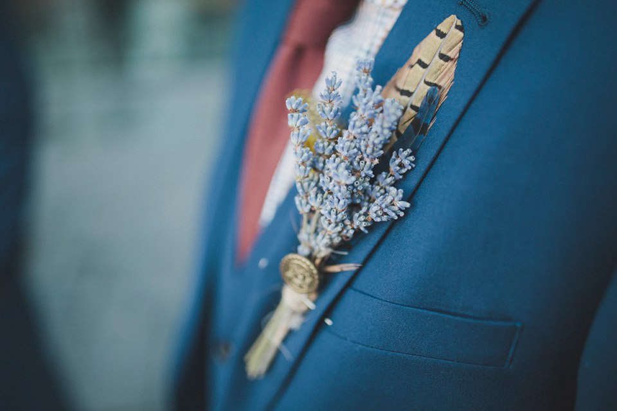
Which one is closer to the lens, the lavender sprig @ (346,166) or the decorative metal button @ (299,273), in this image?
lavender sprig
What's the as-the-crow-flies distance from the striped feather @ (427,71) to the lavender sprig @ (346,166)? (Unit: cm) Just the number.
5.6
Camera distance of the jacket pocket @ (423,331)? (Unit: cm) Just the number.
18.5
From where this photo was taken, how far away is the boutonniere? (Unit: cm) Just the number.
16.6
